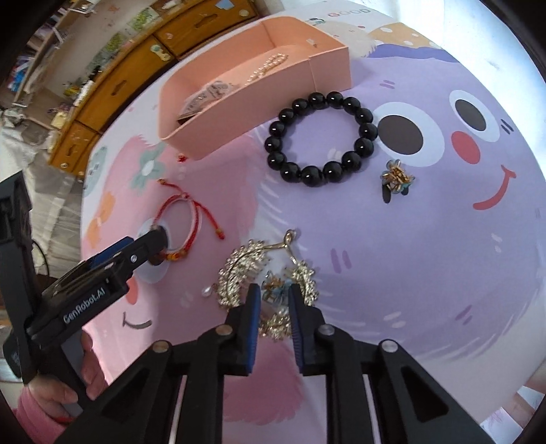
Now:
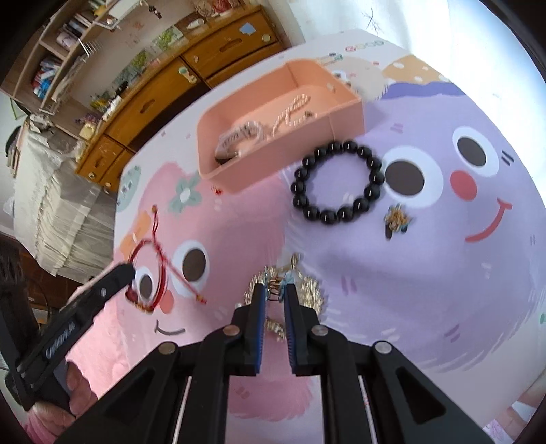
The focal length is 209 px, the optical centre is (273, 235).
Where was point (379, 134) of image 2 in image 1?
[368, 89]
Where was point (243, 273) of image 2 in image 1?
[211, 250]
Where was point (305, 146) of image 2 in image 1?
[281, 98]
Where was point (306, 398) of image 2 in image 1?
[295, 398]
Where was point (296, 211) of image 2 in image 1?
[271, 171]
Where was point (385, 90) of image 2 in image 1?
[372, 50]
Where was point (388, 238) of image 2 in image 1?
[386, 201]
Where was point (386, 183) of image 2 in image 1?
[379, 139]
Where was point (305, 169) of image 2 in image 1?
[282, 123]
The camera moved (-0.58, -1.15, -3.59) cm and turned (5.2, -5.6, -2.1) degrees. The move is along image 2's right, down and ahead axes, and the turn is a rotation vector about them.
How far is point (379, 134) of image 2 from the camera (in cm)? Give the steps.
Same point in image 1: (368, 89)
Lens distortion: too large to triangulate
Depth by eye ≈ 18.1 cm
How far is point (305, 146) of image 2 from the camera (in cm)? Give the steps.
Same point in image 1: (281, 98)
Lens distortion: too large to triangulate
Depth by eye ≈ 19.0 cm
